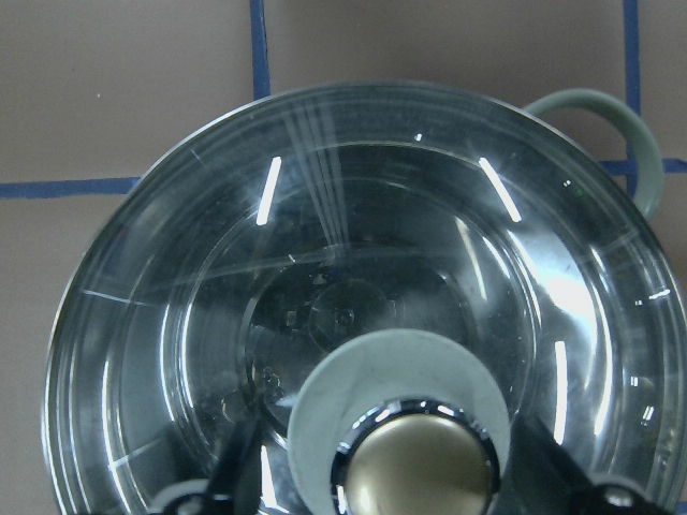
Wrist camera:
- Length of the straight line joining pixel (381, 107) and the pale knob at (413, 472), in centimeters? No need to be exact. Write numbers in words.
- twelve centimetres
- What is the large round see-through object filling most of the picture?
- A glass lid
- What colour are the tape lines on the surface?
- The tape lines are blue.
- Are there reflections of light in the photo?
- Yes, bright streaks of light reflect off the shiny, curved surfaces.
